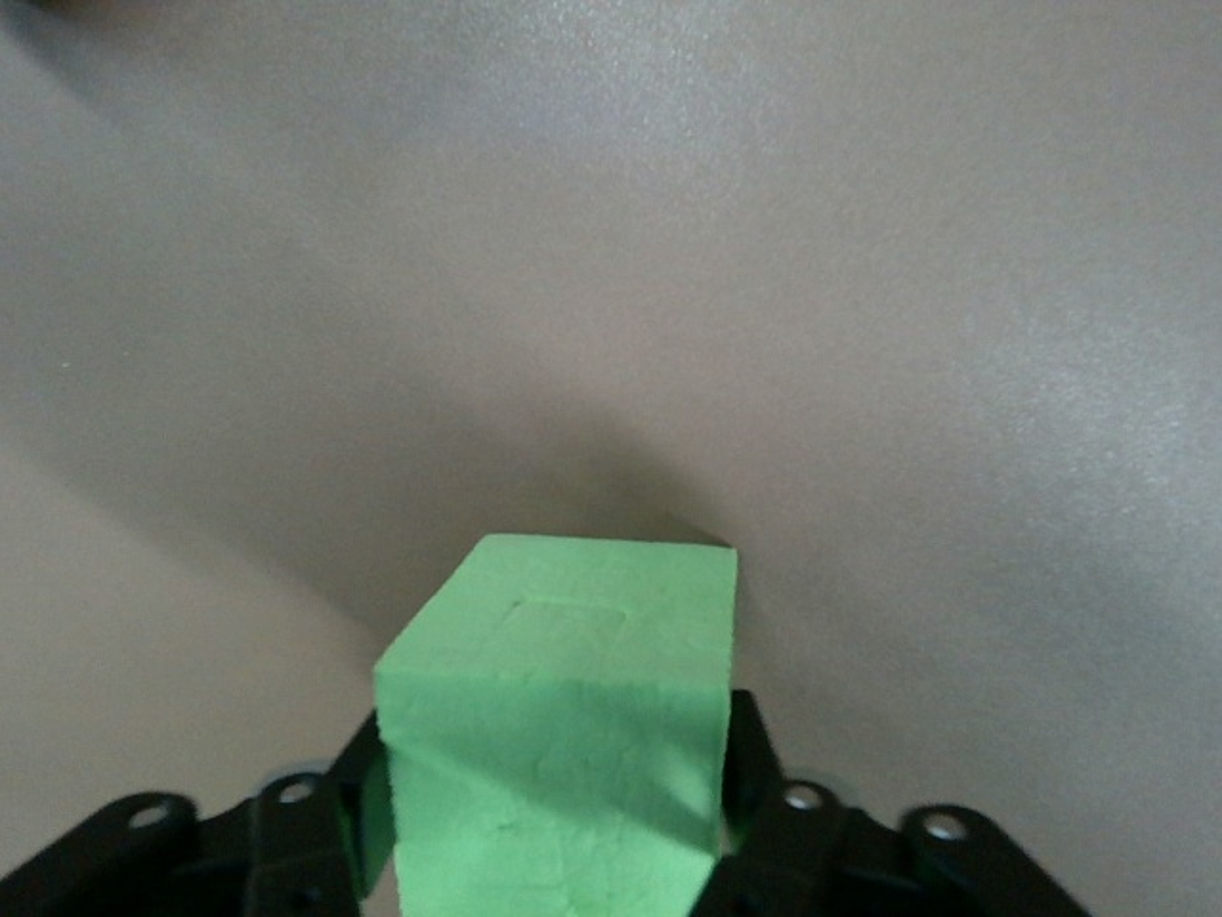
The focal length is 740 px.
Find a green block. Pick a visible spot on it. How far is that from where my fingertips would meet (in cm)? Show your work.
Where the fingertips would meet: at (570, 746), depth ≈ 16.4 cm
Green block: at (554, 696), depth ≈ 11.9 cm
Ahead = object depth − fingertip depth = 11.9 − 16.4 = -4.5 cm
Right of the fingertips ≈ 0.0 cm
Down from the fingertips ≈ -2.5 cm
Distance = √(ahead² + right² + down²) = √((-4.5)² + 0.0² + (-2.5)²) = 5.1 cm
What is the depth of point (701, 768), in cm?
12.0
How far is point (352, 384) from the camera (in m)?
0.17
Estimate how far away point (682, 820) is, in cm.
12.3
